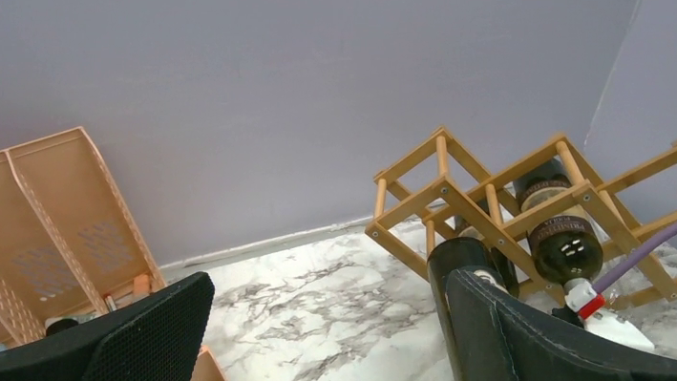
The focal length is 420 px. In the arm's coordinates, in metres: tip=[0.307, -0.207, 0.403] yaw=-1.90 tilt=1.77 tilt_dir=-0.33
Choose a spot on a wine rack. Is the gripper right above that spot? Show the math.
Wine rack: at (591, 193)
Spot straight below the gripper: below the picture
Error right in the picture ≈ 0.268 m
Error up in the picture ≈ 0.261 m
Picture right, in the arm's axes = (cos(yaw), sin(yaw)) = (cos(-1.90), sin(-1.90)) = (-0.323, -0.946)
Picture up, in the arm's axes = (-sin(yaw), cos(yaw)) = (0.946, -0.323)
Move = error right × picture right + error up × picture up = 0.268 × (-0.323, -0.946) + 0.261 × (0.946, -0.323) = (0.160, -0.338) m
Goal = tip + move = (0.307, -0.207) + (0.160, -0.338) = (0.467, -0.545) m
Length of the move = √(0.160² + (-0.338)²) = 0.374 m
Lined up (within 0.02 m)? 0.374 ≥ 0.02, so no
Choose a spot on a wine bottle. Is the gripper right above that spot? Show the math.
Wine bottle: at (563, 242)
Spot straight below the gripper: below the picture
Error right in the picture ≈ 0.250 m
Error up in the picture ≈ 0.246 m
Picture right, in the arm's axes = (cos(yaw), sin(yaw)) = (cos(-1.90), sin(-1.90)) = (-0.323, -0.946)
Picture up, in the arm's axes = (-sin(yaw), cos(yaw)) = (0.946, -0.323)
Move = error right × picture right + error up × picture up = 0.250 × (-0.323, -0.946) + 0.246 × (0.946, -0.323) = (0.152, -0.316) m
Goal = tip + move = (0.307, -0.207) + (0.152, -0.316) = (0.459, -0.523) m
Length of the move = √(0.152² + (-0.316)²) = 0.351 m
Lined up (within 0.02 m)? 0.351 ≥ 0.02, so no
